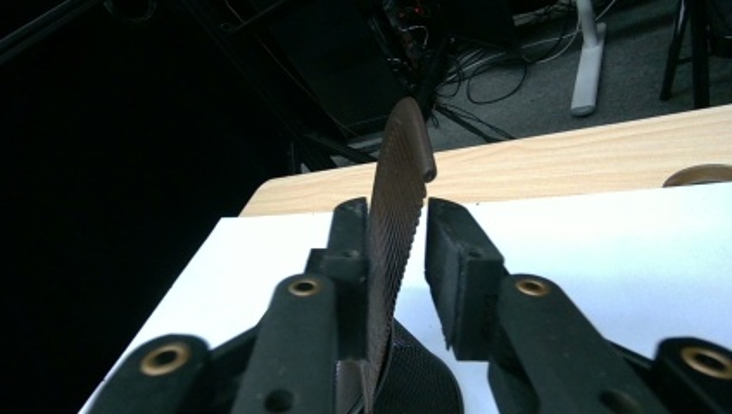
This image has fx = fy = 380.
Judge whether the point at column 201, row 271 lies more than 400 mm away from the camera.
Yes
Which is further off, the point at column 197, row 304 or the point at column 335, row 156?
Probably the point at column 335, row 156.
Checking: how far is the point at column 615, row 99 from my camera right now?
About 1182 mm.
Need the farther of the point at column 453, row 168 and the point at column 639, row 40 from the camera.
It would be the point at column 639, row 40.
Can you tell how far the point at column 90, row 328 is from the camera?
Estimated at 1030 mm.
